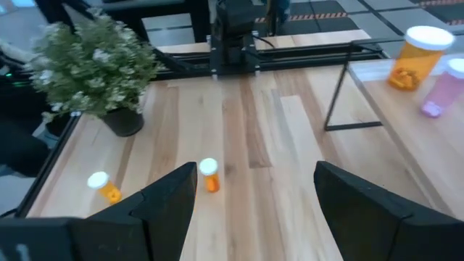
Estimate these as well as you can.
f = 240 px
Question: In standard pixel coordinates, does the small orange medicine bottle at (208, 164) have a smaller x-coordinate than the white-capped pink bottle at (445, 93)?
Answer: yes

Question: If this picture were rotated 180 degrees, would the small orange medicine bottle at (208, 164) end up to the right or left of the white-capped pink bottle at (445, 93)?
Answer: right

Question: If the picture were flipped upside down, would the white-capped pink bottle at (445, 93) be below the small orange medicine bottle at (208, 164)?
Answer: yes

